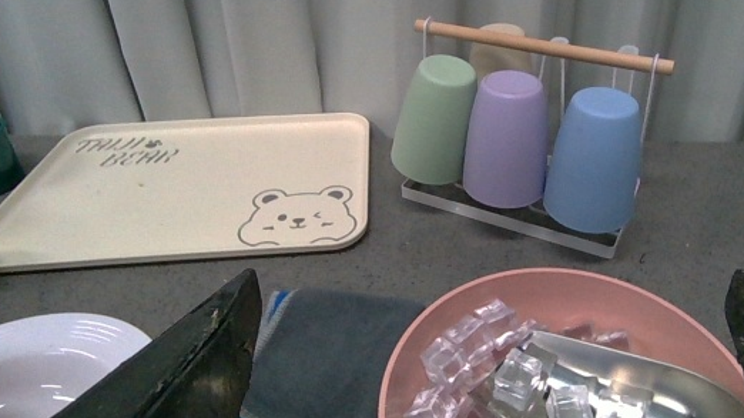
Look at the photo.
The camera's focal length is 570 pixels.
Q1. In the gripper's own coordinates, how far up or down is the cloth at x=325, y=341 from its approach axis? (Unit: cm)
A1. 26.9 down

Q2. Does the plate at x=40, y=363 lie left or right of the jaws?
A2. left

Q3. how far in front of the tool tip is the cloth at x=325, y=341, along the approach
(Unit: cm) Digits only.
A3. 22.8

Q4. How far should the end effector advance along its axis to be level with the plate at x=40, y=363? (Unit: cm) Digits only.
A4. 20.1

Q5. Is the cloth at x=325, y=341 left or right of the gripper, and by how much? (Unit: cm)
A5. 9.2 to the left

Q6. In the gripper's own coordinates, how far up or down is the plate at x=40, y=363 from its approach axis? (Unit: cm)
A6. 26.3 down

